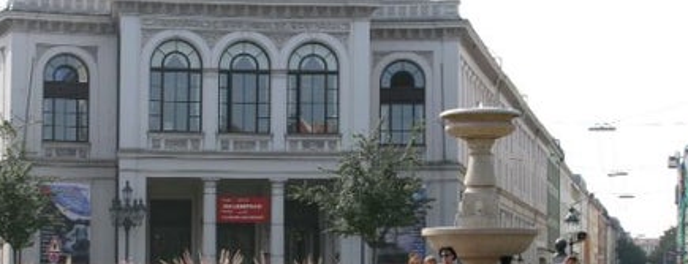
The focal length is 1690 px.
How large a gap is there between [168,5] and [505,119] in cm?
3845

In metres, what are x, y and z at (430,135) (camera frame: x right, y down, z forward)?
(3.76, 0.14, 73.13)

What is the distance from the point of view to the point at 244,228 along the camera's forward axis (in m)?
71.9

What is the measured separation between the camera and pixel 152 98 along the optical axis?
2673 inches

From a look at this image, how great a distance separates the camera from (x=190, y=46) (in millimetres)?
68023

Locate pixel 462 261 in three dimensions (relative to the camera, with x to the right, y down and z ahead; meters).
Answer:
(2.02, 2.20, 28.71)

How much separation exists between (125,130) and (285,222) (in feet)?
28.4

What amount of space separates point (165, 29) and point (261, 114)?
5262 millimetres

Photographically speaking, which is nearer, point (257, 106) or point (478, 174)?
point (478, 174)

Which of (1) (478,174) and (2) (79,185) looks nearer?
(1) (478,174)

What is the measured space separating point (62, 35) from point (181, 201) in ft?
29.5

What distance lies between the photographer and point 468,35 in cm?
7534

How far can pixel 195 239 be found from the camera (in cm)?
7294

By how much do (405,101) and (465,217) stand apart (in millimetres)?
42934

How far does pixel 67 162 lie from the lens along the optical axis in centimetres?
7027

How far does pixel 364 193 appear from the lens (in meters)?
62.7

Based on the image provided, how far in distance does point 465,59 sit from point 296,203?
11.3 meters

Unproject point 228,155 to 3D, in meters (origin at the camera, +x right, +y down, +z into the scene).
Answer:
(-4.67, 0.96, 68.14)

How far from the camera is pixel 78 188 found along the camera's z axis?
6922cm

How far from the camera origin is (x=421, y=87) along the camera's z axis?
239 ft
